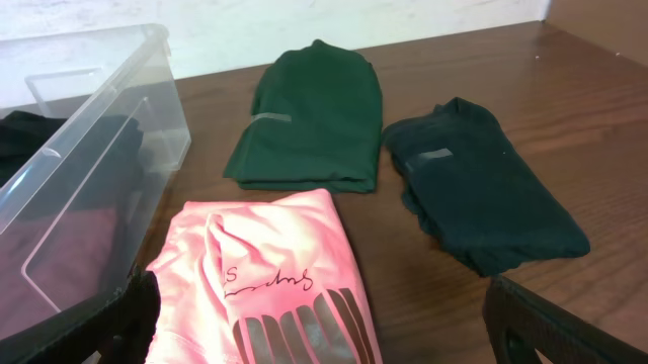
If someone blew on the black garment at <484, 206> from the side facing the middle of the photo, which way would it drift in the image, left or right?
A: left
B: right
Answer: B: right
If the black garment at <484, 206> is the target, which direction of camera turn would worsen the aim, right or left?
A: left
B: right
Answer: A: left
